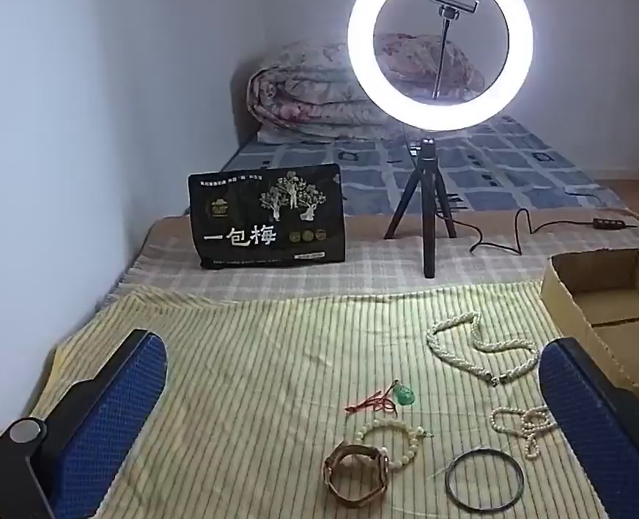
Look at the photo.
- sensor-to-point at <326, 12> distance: 1.6 meters.
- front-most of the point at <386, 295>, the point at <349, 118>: The point at <386, 295>.
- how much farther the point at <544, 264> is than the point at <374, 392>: 0.2 meters.
